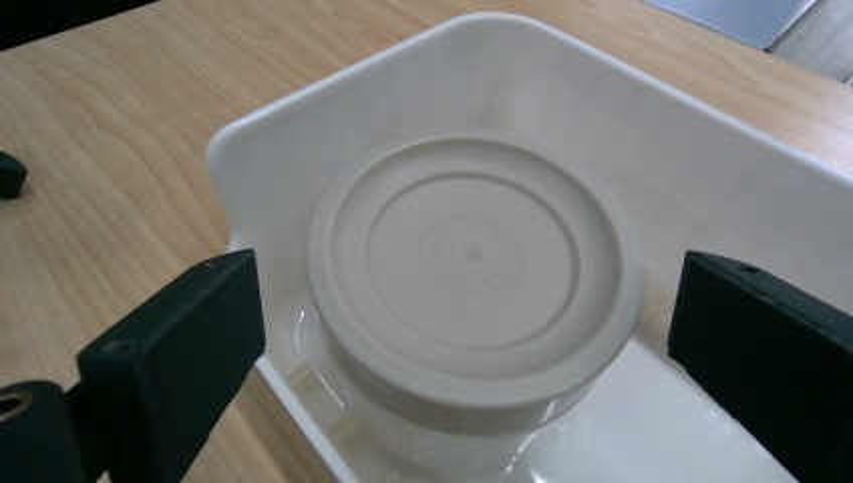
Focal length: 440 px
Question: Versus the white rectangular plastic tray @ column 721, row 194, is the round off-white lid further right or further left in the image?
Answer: Left

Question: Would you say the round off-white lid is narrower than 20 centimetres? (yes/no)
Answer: Yes

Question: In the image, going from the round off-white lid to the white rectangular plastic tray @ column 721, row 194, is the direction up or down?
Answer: Up

